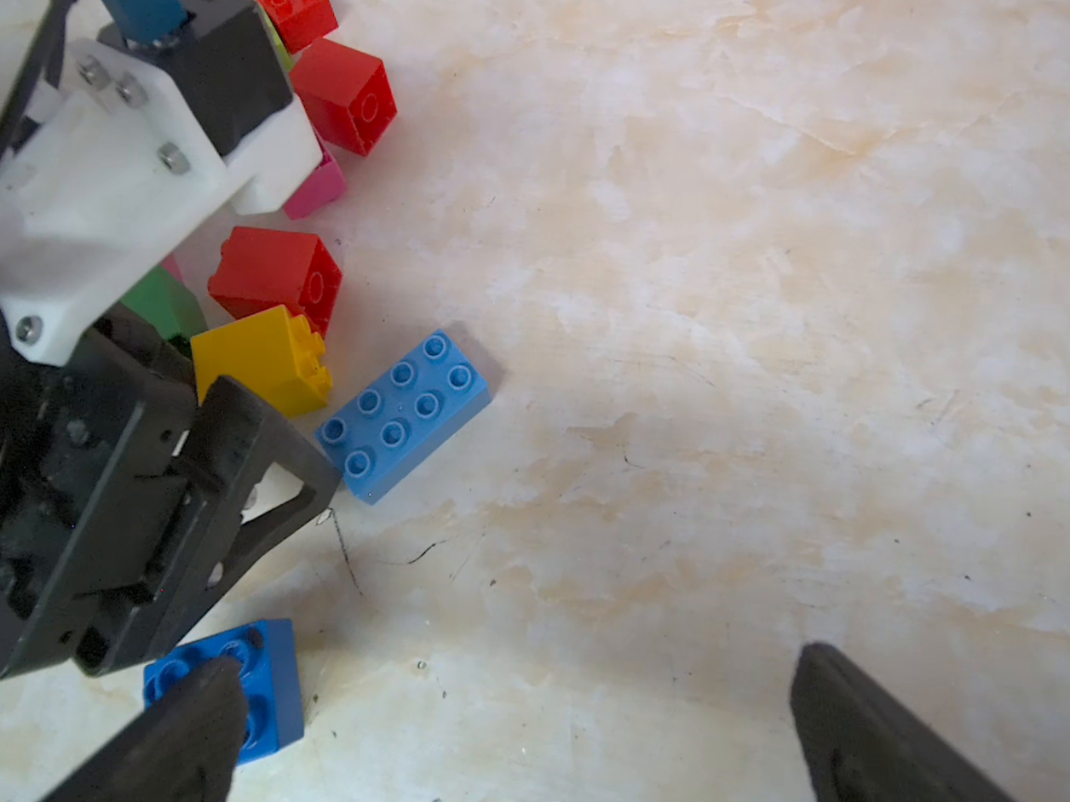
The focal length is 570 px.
**Would the small blue brick at [382, 433] go between two walls 2.4 cm apart? (Y/N)**
N

**Give the true size of the small blue brick at [382, 433] along its longest axis.**
~6.2 cm

